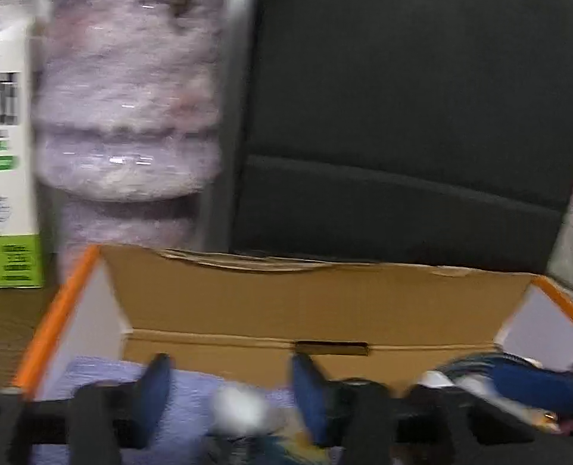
**Where along the depth axis is the point at (484, 448), counting from the camera? (Unit: millimetres) Digits only.**
68

**What is the Euclidean distance between the point at (446, 68) and the open cardboard box at (308, 309)? (Unit: millimetres) Digits only.**
186

**Quick check: how far is the point at (484, 448) from the point at (469, 126)? (Unit: millimetres) Digits only.**
255

**please estimate depth for the point at (285, 269)
(Unit: millimetres) Digits only.**
280

**In three-dimensional space, how far apart are the point at (285, 269) and the point at (467, 250)? (Unit: millimetres) Digits only.**
139

